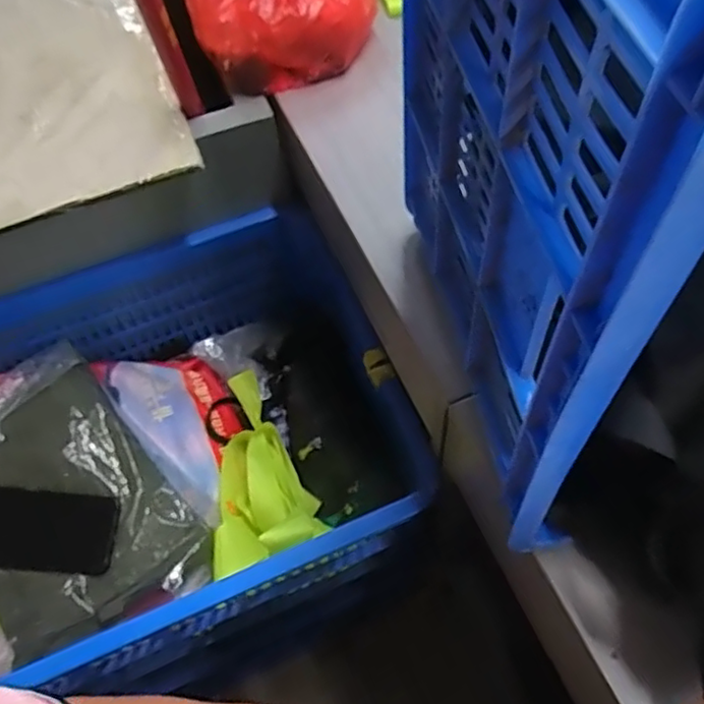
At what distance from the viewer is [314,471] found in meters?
0.794

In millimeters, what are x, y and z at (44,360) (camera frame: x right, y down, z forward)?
(-365, 9, 777)

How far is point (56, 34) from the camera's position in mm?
744

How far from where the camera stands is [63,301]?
75.5 cm

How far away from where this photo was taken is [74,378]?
2.511ft

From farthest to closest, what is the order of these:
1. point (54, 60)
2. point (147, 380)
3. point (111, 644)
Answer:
point (147, 380), point (54, 60), point (111, 644)

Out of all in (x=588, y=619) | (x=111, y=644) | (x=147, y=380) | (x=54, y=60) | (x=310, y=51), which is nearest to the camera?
(x=588, y=619)

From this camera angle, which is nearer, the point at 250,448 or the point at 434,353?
the point at 434,353

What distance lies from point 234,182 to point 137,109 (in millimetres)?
140

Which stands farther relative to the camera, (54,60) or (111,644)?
(54,60)

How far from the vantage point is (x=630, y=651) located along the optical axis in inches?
16.04

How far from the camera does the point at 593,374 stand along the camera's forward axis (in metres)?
0.219

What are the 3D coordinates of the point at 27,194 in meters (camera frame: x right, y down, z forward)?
(-0.308, -0.151, 0.612)

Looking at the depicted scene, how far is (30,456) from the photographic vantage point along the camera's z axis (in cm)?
74.4

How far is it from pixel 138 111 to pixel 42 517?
0.454 m

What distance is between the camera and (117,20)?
2.422 ft

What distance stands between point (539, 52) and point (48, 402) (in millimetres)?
689

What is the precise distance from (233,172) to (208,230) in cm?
7.7

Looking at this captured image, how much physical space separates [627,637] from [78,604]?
54.6 cm

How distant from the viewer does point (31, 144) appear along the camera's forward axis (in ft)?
2.180

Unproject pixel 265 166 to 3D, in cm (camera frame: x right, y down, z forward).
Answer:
(-10.7, -23.0, 77.9)

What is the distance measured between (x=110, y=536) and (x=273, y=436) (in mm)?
214

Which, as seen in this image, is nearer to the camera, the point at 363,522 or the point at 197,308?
the point at 363,522
